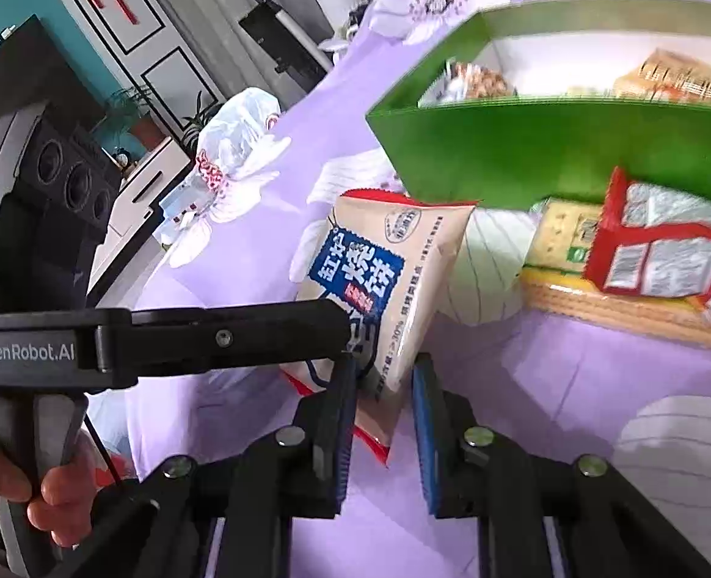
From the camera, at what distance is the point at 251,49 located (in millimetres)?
1621

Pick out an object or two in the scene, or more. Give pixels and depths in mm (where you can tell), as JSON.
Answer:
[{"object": "wafer pack", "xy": [581, 267]}, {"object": "red-and-silver packet", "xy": [672, 255], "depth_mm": 94}]

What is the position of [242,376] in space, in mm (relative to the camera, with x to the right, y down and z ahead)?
(-67, 52, 211)

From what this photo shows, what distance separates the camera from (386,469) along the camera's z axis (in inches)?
5.48

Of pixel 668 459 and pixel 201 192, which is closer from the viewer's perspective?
pixel 668 459

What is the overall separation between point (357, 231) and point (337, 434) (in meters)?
0.079

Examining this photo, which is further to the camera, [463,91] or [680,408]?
[463,91]

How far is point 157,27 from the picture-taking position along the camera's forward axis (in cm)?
166.8

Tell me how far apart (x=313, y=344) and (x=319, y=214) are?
0.181 metres

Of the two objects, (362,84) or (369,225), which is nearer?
(369,225)

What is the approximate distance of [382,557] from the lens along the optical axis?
115 mm

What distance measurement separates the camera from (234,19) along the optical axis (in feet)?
4.838

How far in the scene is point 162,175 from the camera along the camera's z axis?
185.7 cm

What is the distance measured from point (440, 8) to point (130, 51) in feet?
7.004

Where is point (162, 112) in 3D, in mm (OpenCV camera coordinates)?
(-1237, -1076, 1933)

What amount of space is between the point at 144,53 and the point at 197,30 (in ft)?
1.205

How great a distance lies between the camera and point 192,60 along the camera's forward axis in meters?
1.921

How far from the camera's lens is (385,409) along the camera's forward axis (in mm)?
114
